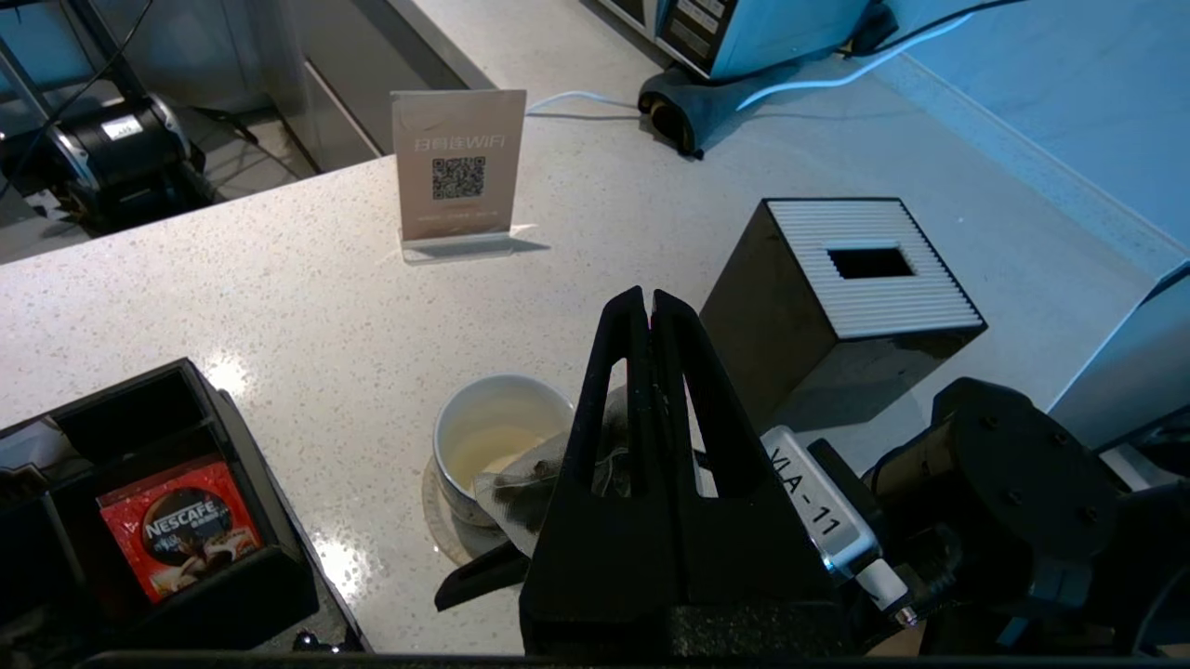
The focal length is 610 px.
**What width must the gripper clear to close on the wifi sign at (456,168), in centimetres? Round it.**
about 10 centimetres

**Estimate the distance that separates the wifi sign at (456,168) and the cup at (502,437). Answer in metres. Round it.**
about 0.23 metres

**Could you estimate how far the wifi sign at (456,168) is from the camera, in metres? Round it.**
about 0.50 metres

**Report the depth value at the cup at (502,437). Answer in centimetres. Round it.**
about 42 centimetres

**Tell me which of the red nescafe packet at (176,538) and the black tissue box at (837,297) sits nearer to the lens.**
the red nescafe packet

